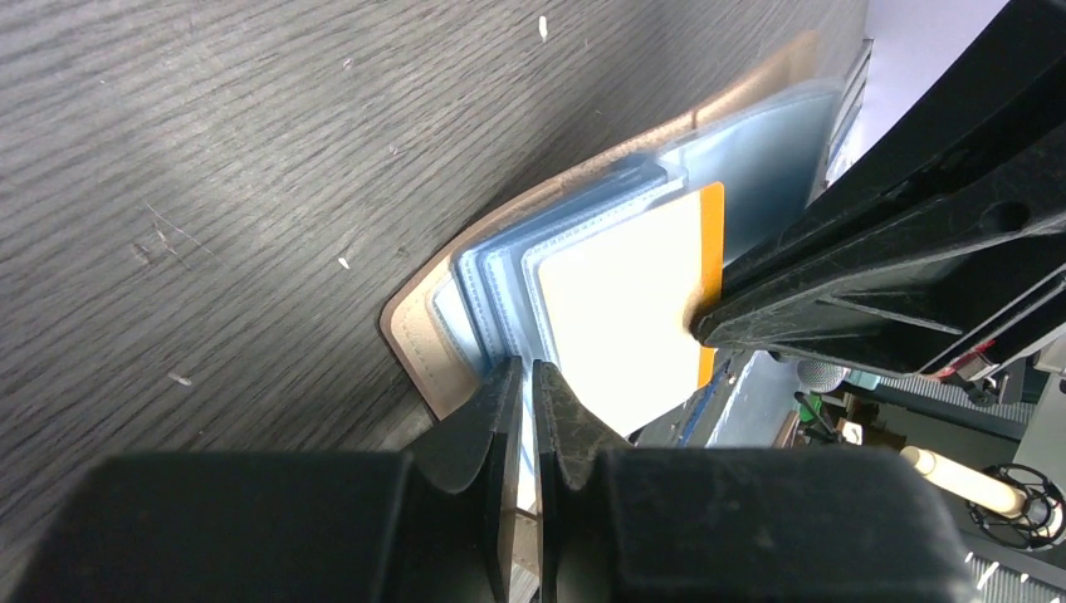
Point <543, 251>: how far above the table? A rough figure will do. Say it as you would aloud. Two centimetres.
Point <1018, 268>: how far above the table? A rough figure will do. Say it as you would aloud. Eleven centimetres.
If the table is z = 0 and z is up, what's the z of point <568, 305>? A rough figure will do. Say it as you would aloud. Two centimetres.
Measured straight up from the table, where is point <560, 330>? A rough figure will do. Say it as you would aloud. Two centimetres.
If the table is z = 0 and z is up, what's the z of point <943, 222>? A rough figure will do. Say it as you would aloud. Nine centimetres.
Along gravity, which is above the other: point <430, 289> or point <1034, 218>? Point <1034, 218>.
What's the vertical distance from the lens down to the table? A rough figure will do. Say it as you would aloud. Nine centimetres.
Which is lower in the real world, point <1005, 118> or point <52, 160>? Point <52, 160>.
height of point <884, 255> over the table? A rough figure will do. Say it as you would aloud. Eight centimetres.
